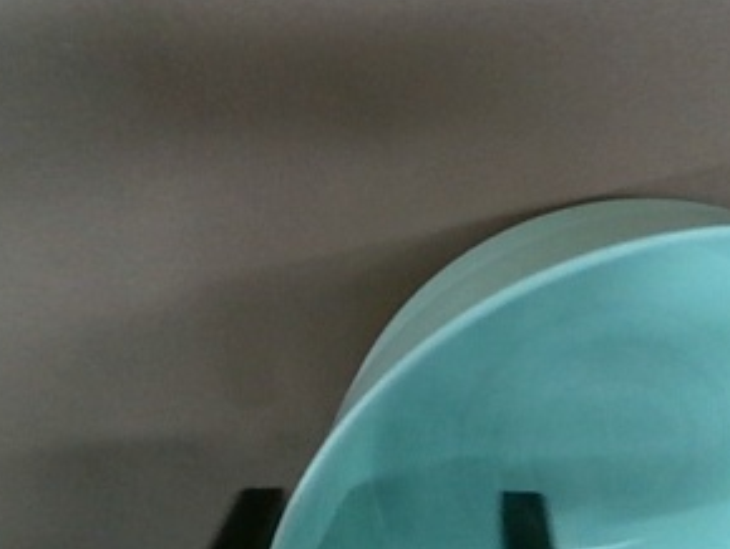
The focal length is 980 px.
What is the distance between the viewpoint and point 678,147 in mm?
154

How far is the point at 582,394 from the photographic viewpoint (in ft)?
0.567

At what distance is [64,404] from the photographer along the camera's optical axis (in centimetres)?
16.9

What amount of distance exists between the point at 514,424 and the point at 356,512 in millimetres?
32

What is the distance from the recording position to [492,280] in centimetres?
13.4

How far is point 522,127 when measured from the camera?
0.152 m

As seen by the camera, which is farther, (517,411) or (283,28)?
(517,411)

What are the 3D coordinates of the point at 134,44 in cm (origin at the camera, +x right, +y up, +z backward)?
(-3.4, 3.4, -14.5)

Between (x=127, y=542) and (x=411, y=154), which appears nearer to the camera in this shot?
(x=411, y=154)

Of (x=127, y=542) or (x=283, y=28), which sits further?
(x=127, y=542)

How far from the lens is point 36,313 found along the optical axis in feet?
0.531

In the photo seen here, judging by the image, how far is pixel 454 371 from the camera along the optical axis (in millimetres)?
170

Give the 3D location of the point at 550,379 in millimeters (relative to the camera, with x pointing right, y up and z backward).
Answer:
(33, -18, -171)

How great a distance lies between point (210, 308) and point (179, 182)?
0.072ft

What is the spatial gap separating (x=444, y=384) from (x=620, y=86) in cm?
5.9

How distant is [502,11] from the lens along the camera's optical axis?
0.475 ft

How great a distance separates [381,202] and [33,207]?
0.054 metres

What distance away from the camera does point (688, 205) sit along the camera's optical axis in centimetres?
15.3

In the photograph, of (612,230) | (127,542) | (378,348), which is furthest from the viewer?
(127,542)

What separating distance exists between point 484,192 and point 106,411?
2.86 inches

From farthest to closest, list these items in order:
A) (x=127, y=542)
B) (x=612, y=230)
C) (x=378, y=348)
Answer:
(x=127, y=542) → (x=378, y=348) → (x=612, y=230)

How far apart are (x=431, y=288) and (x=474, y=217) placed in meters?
0.013

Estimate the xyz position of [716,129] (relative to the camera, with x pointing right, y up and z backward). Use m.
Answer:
(0.057, 0.024, -0.153)
